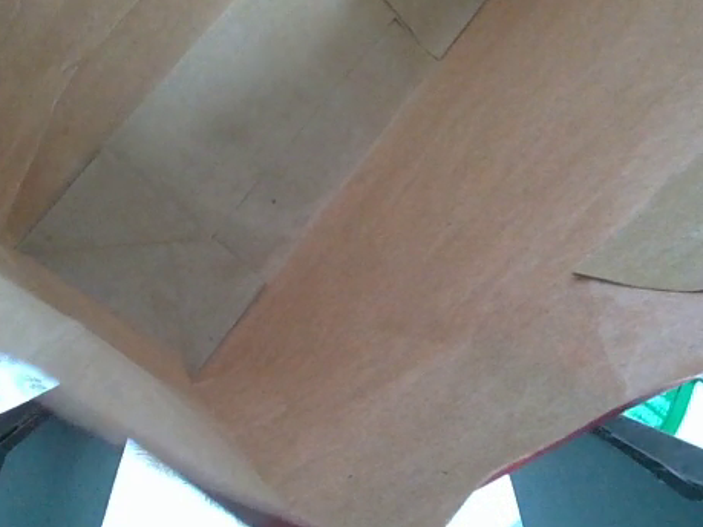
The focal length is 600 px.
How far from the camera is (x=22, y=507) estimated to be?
0.091 metres

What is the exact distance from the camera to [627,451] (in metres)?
0.089

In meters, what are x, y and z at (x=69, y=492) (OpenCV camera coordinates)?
(-0.054, 0.044, 0.108)

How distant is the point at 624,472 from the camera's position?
87 mm

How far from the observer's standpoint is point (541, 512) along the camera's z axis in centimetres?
11.9

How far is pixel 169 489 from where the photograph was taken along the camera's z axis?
31.8cm

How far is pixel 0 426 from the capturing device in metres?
0.095

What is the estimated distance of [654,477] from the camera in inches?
3.13

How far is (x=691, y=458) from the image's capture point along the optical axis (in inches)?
3.43

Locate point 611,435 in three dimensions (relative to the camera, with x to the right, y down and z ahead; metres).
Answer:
(0.042, 0.028, 0.096)

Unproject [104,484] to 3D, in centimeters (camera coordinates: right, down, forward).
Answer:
(-5.5, 4.9, 12.6)

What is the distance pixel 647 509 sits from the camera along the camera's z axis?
8.1 cm
